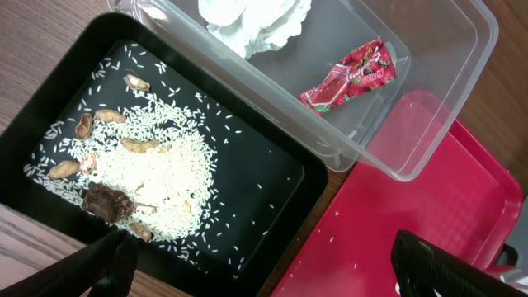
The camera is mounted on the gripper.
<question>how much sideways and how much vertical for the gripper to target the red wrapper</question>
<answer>Translate 120 mm right and 16 mm up.</answer>
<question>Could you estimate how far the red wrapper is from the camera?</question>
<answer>319 mm from the camera.</answer>
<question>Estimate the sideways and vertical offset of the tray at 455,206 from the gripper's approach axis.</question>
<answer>Go 289 mm right and 181 mm down.</answer>
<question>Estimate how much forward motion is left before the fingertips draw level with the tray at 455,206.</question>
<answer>251 mm forward.</answer>
